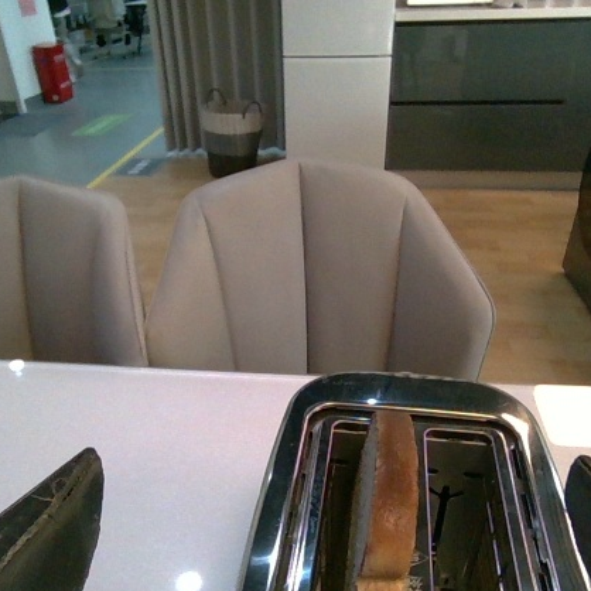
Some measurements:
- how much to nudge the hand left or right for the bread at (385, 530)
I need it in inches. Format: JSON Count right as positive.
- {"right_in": 1.2}
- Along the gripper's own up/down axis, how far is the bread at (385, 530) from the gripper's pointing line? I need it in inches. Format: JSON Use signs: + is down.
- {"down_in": 4.1}
